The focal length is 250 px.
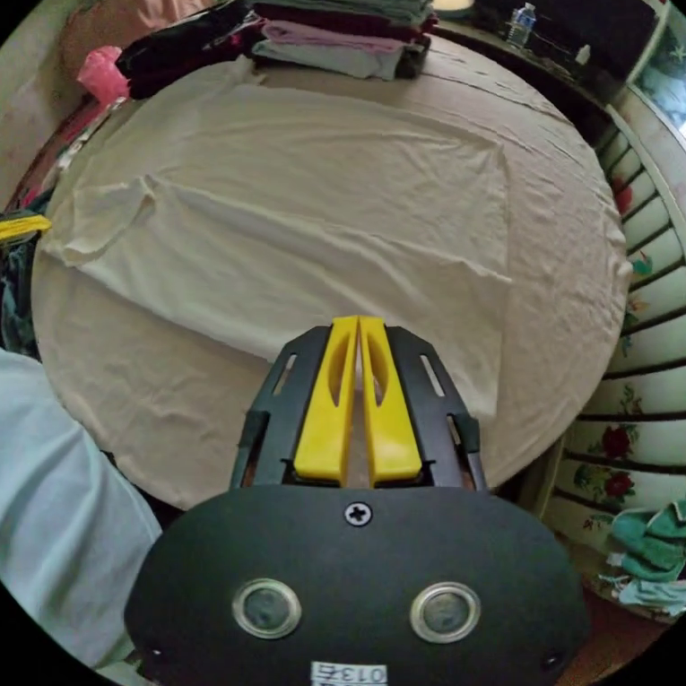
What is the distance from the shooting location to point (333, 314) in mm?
277

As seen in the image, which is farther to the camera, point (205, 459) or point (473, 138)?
point (473, 138)

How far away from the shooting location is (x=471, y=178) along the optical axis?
316 mm

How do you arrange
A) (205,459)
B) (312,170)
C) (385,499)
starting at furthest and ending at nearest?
(312,170) > (205,459) > (385,499)

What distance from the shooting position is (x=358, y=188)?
1.011 ft

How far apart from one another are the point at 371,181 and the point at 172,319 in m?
0.330

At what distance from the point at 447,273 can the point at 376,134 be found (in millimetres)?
283

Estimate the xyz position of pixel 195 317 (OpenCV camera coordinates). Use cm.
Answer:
(-18.3, -2.8, 27.9)

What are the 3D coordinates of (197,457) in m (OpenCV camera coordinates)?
(-0.173, 0.138, 0.255)

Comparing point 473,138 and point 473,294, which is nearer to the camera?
point 473,294

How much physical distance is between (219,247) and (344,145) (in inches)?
10.03

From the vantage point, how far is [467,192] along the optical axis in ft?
1.018

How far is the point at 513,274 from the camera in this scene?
0.291m

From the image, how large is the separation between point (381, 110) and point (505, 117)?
1.090 ft

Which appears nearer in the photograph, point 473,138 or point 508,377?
point 508,377

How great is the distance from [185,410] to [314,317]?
0.193m

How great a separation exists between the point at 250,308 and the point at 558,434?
0.436 metres

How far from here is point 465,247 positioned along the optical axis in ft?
0.958

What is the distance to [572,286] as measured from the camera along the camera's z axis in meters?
0.289

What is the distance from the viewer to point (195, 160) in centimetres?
32.3

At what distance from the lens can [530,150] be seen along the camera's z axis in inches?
13.58

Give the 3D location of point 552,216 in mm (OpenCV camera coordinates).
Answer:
(374, -219, 312)

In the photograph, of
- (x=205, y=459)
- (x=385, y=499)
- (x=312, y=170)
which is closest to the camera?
(x=385, y=499)
